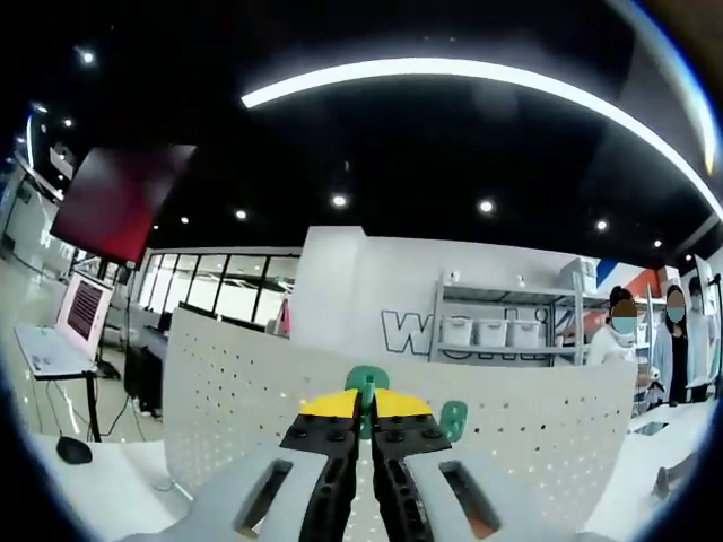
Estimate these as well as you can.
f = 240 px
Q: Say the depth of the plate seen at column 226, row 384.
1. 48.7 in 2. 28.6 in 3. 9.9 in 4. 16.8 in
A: 3.
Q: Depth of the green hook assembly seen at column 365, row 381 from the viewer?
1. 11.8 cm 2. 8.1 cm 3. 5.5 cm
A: 1.
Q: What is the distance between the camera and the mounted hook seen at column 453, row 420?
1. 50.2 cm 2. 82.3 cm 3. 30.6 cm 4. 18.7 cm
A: 4.
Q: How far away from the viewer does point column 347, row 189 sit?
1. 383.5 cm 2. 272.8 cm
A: 2.
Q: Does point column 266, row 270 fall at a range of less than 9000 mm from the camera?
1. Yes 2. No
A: 1.
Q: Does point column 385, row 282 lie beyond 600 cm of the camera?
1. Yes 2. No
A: 2.
